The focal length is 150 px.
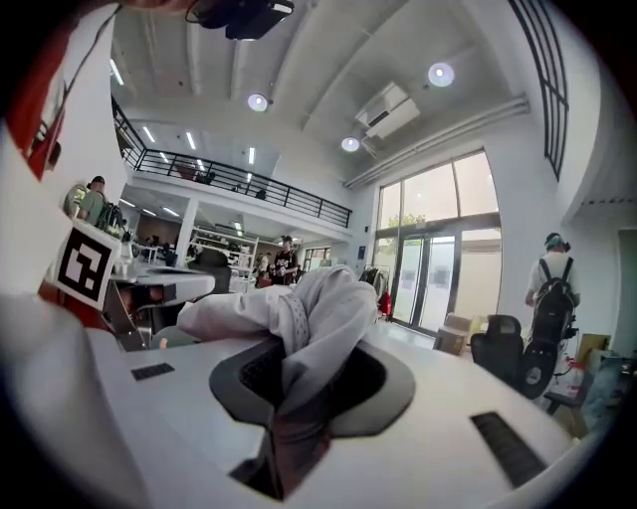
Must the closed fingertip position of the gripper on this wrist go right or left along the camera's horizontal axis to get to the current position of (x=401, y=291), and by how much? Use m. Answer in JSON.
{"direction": "right", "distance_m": 2.449}

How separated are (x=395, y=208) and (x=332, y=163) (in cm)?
331.4

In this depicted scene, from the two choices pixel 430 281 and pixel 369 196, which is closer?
pixel 430 281

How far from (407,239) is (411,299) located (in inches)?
69.67

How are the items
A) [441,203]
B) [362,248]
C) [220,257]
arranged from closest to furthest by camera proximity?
[220,257]
[441,203]
[362,248]

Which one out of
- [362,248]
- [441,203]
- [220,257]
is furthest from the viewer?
[362,248]

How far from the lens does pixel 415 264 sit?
376.0 cm

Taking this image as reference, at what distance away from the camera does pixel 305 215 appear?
5106mm

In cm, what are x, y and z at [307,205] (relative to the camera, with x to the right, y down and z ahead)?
(-41.6, -184.8, 558.2)

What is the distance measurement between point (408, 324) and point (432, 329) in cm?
69.0

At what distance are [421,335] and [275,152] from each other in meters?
8.213

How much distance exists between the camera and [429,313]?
314.9 centimetres

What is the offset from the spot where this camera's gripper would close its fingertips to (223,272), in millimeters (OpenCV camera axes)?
(-1155, 186, 1559)

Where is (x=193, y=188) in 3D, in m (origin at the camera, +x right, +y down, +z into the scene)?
(-3.650, -1.917, 3.468)

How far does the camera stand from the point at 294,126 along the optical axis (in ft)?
16.042

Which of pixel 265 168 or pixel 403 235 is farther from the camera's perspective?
pixel 265 168

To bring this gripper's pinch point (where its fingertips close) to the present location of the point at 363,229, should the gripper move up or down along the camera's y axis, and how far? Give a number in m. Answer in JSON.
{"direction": "up", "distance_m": 0.961}

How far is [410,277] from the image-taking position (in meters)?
3.819

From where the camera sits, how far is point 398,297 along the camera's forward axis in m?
4.037

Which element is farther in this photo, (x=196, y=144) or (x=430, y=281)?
(x=196, y=144)

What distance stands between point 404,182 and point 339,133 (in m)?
3.035

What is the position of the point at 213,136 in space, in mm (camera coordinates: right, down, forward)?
(-4757, -5336, 4985)

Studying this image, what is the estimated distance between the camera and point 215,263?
5.207 ft

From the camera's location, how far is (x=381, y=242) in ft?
16.121

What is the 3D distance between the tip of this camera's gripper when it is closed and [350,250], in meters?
5.915

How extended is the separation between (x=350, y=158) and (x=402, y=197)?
308.1 cm

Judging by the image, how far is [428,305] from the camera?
126.70 inches
